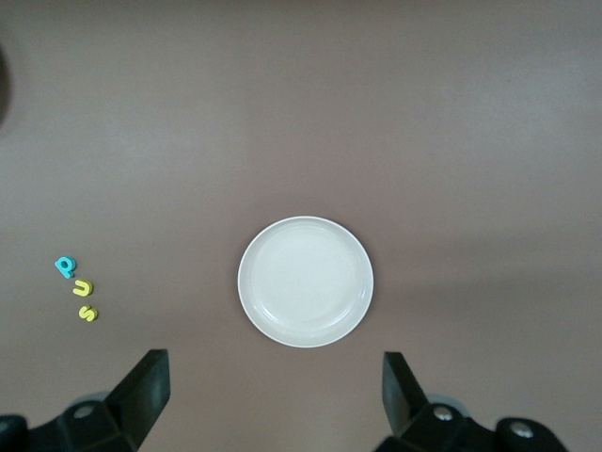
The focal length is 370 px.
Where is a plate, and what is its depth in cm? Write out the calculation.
Pixel: (306, 278)
Endpoints: (238, 282), (372, 282)
Apparent span = 372 − 238 = 134 px
Actual span ≈ 19.7 cm
Distance from the camera = focal length × actual span ÷ apparent span = 370 × 19.7 ÷ 134 = 54.4 cm
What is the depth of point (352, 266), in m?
0.542
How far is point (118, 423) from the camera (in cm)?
11.2
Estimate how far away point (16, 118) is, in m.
0.535
